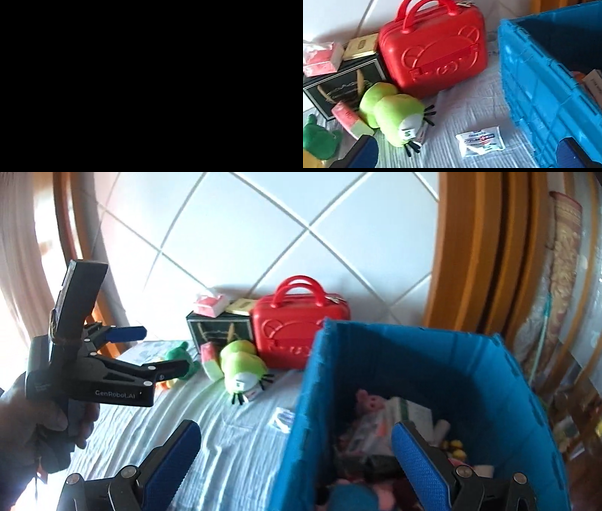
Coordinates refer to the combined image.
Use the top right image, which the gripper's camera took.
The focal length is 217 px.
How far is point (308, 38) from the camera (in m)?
0.559
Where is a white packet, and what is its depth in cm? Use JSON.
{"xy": [481, 141], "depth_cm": 52.8}
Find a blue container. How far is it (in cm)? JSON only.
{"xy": [540, 91], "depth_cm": 31.2}
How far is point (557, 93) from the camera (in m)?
0.273
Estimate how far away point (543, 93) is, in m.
0.304
